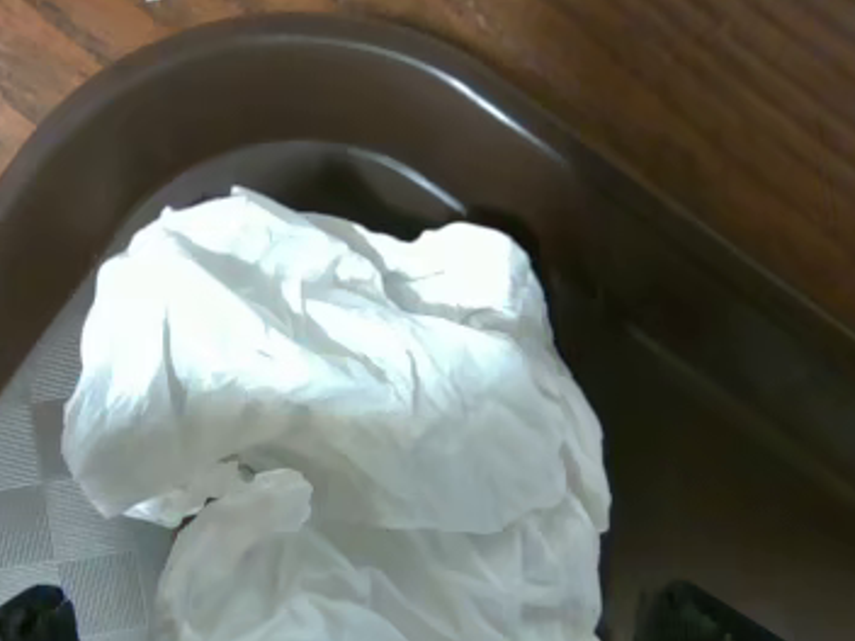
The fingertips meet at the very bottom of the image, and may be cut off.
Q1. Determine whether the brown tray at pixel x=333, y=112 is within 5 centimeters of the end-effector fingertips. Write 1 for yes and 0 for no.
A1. 0

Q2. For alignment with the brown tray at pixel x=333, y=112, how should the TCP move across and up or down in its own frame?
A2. 0.2 centimeters left and 5.1 centimeters up

